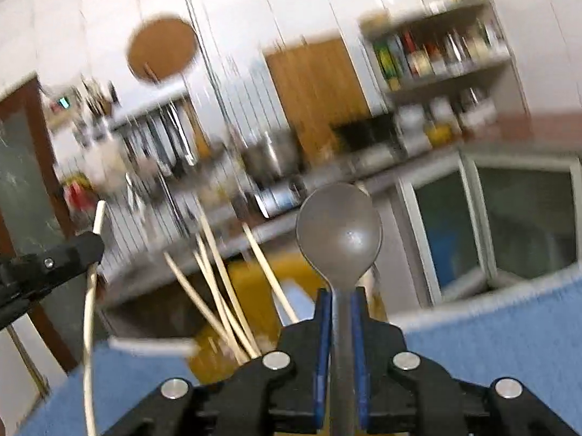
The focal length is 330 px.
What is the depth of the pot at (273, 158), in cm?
123.8
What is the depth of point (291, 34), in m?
1.531
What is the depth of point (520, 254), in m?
1.195
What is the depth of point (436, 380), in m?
0.069
